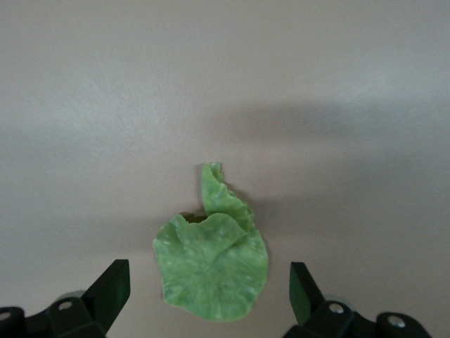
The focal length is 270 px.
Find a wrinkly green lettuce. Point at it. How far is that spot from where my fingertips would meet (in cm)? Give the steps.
Where the fingertips would meet: pixel (210, 275), depth ≈ 16.4 cm
Wrinkly green lettuce: pixel (213, 260), depth ≈ 26.7 cm
Forward = object depth - fingertip depth = 26.7 - 16.4 = 10.3 cm
Right of the fingertips ≈ -0.3 cm
Down from the fingertips ≈ 2.5 cm
Total distance = √(forward² + right² + down²) = √(10.3² + (-0.3)² + 2.5²) = 10.6 cm
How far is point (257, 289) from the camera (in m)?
0.273
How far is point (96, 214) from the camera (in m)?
0.264
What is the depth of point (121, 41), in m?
0.237
